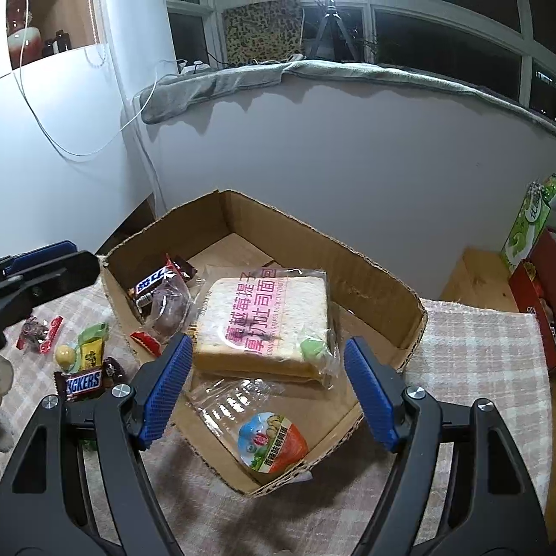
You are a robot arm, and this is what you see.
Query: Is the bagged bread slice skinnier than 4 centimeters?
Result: no
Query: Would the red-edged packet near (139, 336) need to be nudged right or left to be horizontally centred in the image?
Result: right
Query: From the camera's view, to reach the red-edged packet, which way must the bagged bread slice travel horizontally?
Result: left
